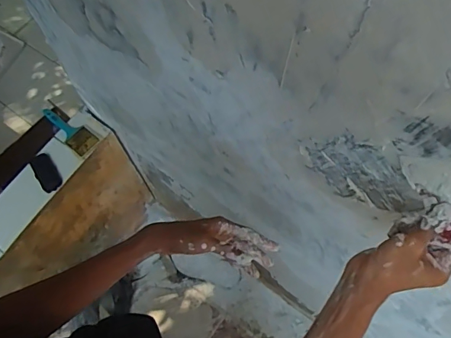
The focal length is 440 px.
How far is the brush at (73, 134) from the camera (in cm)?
119.1
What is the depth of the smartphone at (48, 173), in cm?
115.6
